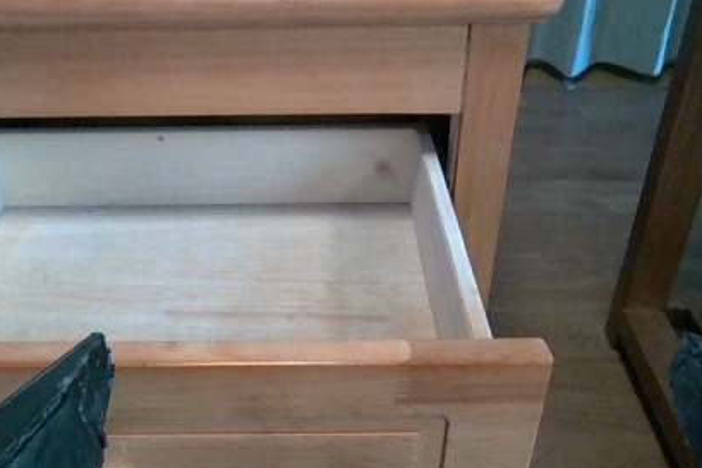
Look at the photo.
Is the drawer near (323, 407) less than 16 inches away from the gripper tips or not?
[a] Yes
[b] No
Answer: [a]
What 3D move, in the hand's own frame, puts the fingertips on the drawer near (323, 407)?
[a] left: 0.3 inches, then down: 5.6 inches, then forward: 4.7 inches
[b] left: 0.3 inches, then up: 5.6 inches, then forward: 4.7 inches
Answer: [a]
